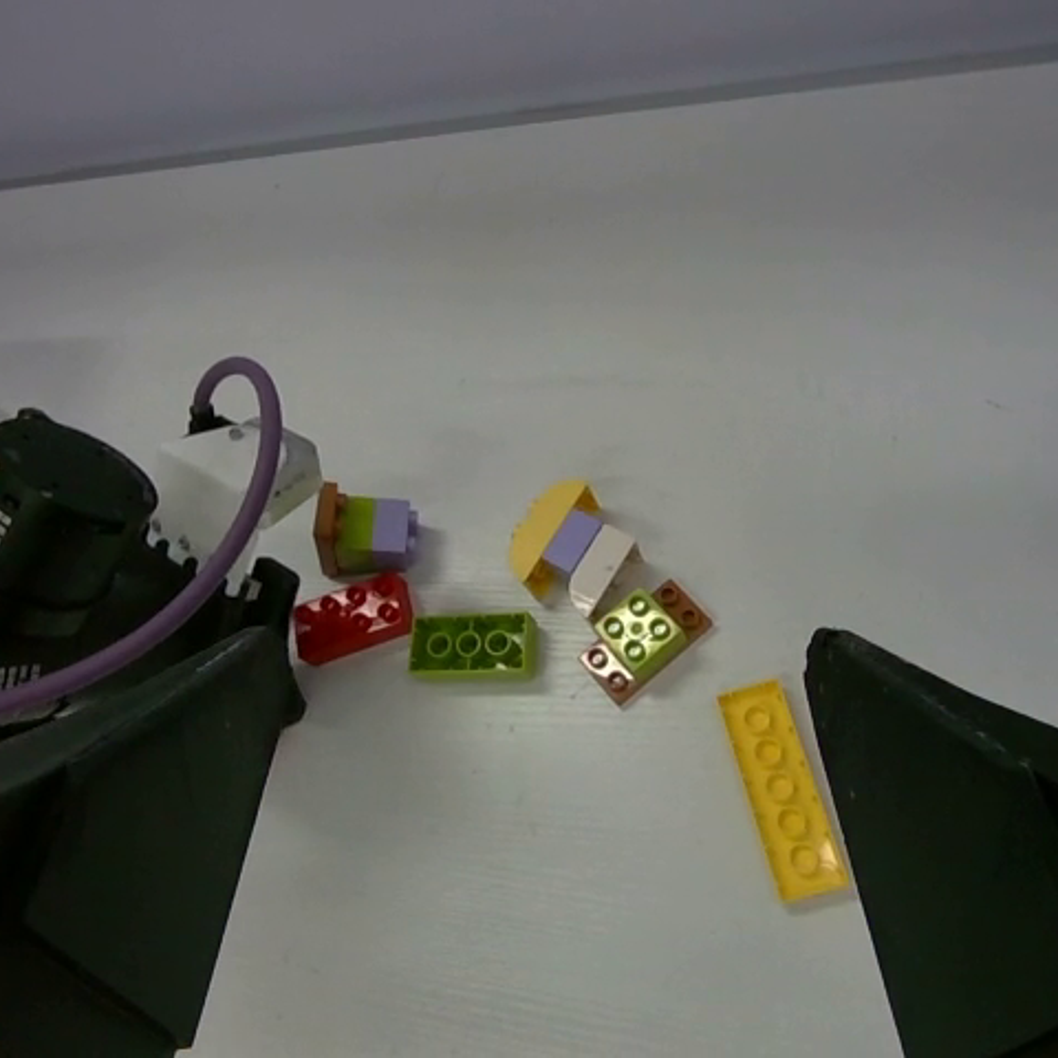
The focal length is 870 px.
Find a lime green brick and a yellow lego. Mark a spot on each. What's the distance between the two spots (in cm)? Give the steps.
Lime green brick: pixel (640, 629), depth: about 41.8 cm
Yellow lego: pixel (796, 832), depth: about 38.4 cm
Difference across the image: about 10.9 cm
Depth difference = 41.8 - 38.4 = 3.4 cm
Total distance = sqrt(difference across the image^2 + depth difference^2) = sqrt(10.9^2 + 3.4^2) = 11.4 cm
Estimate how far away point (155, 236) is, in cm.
67.4
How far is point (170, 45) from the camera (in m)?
0.638
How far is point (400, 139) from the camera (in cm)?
65.1
